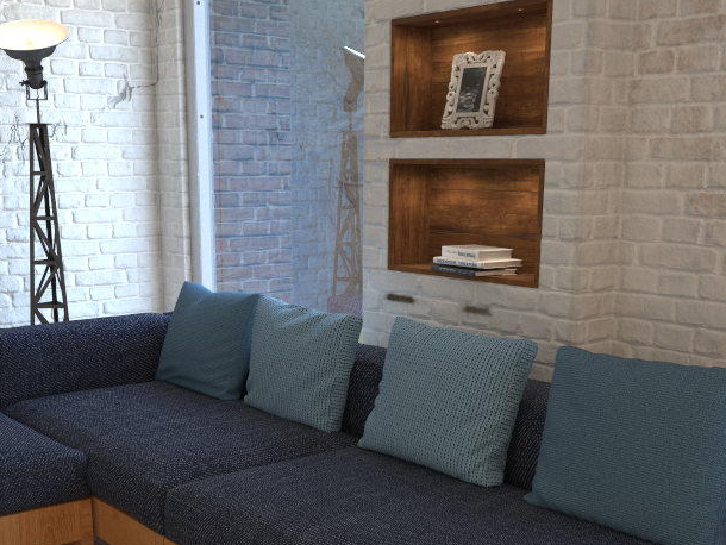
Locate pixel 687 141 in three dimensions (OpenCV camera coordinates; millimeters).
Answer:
(874, -347, 2902)

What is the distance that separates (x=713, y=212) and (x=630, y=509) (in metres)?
0.94

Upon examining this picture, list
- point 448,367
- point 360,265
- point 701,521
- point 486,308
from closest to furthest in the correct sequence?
point 701,521 → point 448,367 → point 486,308 → point 360,265

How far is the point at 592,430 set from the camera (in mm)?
2422

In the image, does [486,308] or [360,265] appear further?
[360,265]

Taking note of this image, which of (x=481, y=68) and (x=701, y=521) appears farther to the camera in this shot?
(x=481, y=68)

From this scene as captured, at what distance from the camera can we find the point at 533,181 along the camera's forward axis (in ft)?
10.9

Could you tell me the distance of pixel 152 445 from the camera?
308cm

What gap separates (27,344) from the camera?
3.79 m

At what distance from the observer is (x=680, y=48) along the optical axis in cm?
291

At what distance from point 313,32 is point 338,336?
1.54 meters

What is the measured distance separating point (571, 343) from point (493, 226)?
0.60 meters

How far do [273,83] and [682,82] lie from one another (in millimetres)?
2086

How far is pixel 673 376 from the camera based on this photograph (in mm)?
2329

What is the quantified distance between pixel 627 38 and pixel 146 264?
2894 mm

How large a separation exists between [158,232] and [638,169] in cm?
284

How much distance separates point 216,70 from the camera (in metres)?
4.90

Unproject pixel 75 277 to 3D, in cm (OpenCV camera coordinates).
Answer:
(-137, 3, 497)

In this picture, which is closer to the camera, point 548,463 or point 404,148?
point 548,463

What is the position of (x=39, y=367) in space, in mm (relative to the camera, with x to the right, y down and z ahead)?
(-1199, 349, 3813)

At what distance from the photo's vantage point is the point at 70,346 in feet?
12.8

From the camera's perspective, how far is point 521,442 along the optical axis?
2.77 meters

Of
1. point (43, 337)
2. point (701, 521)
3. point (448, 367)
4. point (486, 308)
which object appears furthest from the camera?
point (43, 337)
